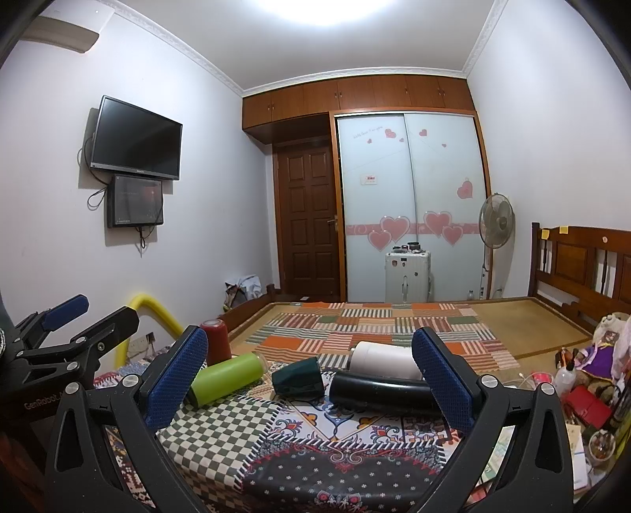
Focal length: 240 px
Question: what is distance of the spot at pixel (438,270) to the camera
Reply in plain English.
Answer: The spot at pixel (438,270) is at a depth of 2.08 m.

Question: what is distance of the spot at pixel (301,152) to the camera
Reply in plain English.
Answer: The spot at pixel (301,152) is at a depth of 2.91 m.

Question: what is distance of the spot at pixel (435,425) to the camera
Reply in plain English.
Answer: The spot at pixel (435,425) is at a depth of 0.27 m.

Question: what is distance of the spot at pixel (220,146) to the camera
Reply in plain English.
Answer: The spot at pixel (220,146) is at a depth of 2.04 m.

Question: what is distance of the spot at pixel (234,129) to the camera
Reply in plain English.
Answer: The spot at pixel (234,129) is at a depth of 2.25 m.

